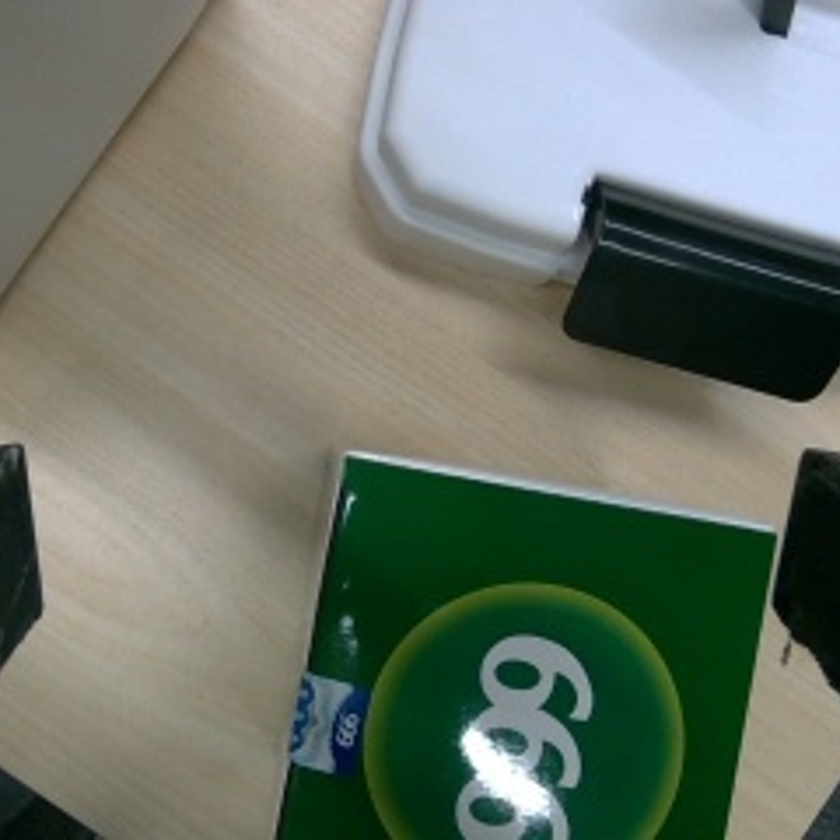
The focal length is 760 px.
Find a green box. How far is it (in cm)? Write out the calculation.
Position in the image: (530, 680)
Edge pixels: (314, 643), (745, 720)
Size in pixels = √((745 − 314)² + (720 − 643)²) = 438 px
Actual size ≈ 7.4 cm
Depth = focal length × actual size ÷ size in pixels = 760 × 7.4 ÷ 438 = 12.8 cm
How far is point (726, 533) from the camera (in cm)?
12.7
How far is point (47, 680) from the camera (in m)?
0.200
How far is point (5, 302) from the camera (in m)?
0.200
